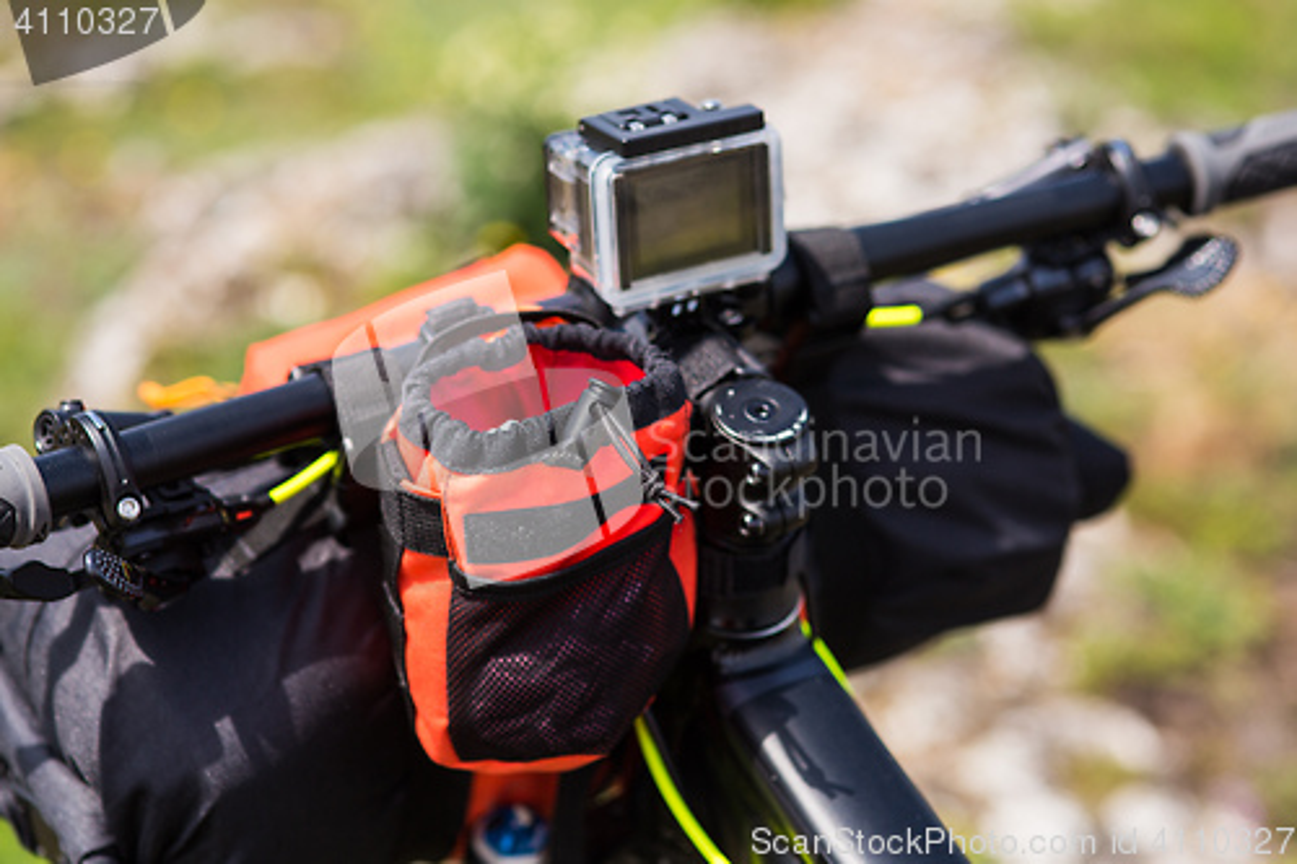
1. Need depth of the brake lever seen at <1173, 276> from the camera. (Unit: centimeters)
approximately 80.1 centimeters
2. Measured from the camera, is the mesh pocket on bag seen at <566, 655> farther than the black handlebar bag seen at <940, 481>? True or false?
false
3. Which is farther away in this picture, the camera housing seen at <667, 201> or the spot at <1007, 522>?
the spot at <1007, 522>
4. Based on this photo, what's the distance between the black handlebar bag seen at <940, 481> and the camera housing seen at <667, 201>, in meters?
approximately 0.191 meters
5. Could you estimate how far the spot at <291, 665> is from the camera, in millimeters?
approximately 669 millimeters
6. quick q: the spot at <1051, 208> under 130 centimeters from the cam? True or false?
true
